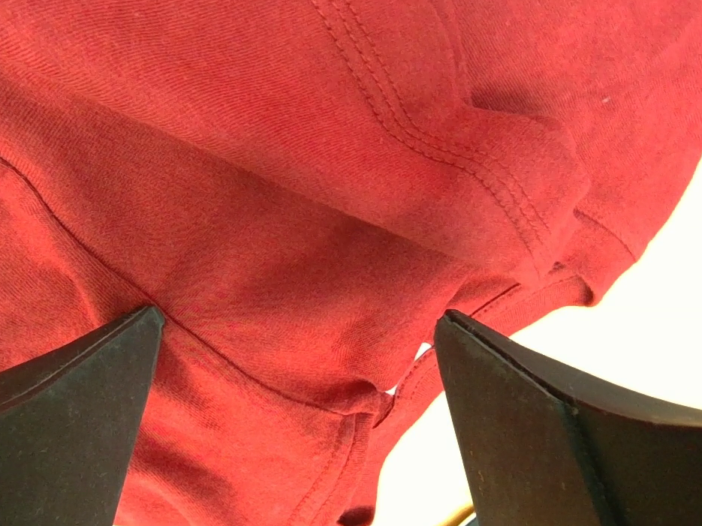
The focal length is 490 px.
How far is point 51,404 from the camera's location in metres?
0.082

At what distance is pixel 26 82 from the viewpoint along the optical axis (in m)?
0.103

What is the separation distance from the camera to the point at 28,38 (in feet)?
0.318

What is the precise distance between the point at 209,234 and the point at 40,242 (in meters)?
0.045

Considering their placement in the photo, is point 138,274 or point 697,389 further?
point 697,389

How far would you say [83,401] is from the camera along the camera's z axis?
3.72 inches

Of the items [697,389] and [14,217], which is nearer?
[14,217]

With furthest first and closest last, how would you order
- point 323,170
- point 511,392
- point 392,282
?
point 392,282, point 323,170, point 511,392

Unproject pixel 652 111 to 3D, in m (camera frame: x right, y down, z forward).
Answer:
(0.101, -0.051, 0.175)

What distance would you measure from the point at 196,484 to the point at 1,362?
8.0 cm

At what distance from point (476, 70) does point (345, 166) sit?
0.157 ft

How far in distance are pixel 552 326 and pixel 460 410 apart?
11.1 cm

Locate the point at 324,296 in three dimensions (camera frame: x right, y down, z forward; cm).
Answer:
(-0.8, 1.0, 14.8)

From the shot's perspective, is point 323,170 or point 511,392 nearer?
point 511,392

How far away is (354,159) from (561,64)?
72mm

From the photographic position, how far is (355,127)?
0.428 ft

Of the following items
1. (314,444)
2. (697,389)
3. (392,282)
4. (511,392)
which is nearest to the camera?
(511,392)

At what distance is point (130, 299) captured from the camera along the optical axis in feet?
0.440

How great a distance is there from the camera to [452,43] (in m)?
0.135

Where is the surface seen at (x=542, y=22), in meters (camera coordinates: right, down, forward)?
(0.054, -0.069, 0.144)

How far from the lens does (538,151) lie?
146 mm

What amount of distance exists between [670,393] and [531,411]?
25.2 centimetres

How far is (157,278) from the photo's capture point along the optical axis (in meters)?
0.134
